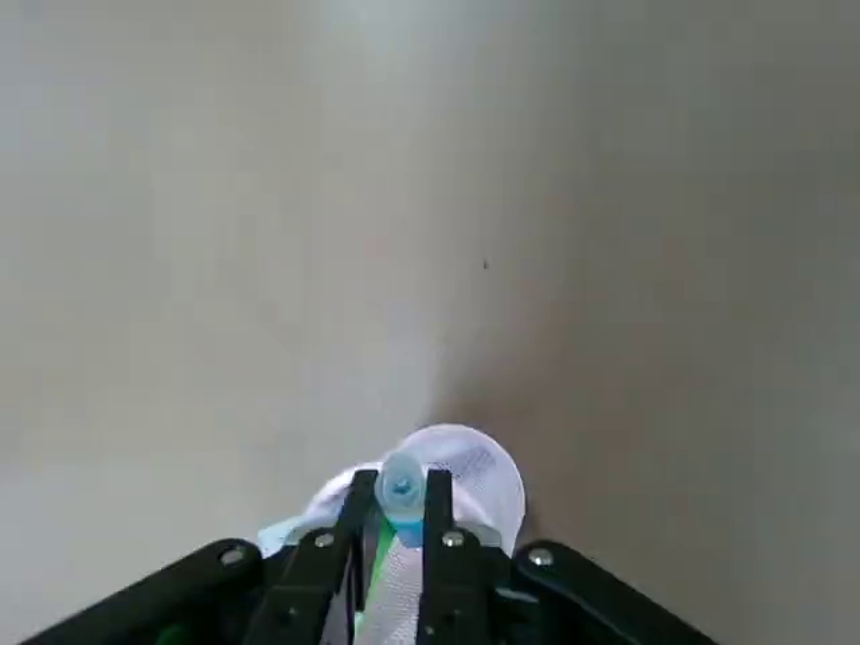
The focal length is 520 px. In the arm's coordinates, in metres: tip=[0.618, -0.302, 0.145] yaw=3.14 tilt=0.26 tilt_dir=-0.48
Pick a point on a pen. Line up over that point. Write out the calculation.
Pen: at (402, 492)
Where the gripper would land: (404, 499)
Gap right in the picture ≈ 0.002 m
Gap up in the picture ≈ 0.005 m
Picture right, in the arm's axes = (cos(yaw), sin(yaw)) = (cos(3.14), sin(3.14)) = (-1.000, 0.002)
Picture up, in the arm's axes = (-sin(yaw), cos(yaw)) = (-0.002, -1.000)
Move = gap right × picture right + gap up × picture up = 0.002 × (-1.000, 0.002) + 0.005 × (-0.002, -1.000) = (-0.002, -0.005) m
Target = tip + move = (0.618, -0.302) + (-0.002, -0.005) = (0.616, -0.307) m
Length of the move = √((-0.002)² + (-0.005)²) = 0.005 m
Already lined up (within 0.02 m)? 0.005 < 0.02, so yes
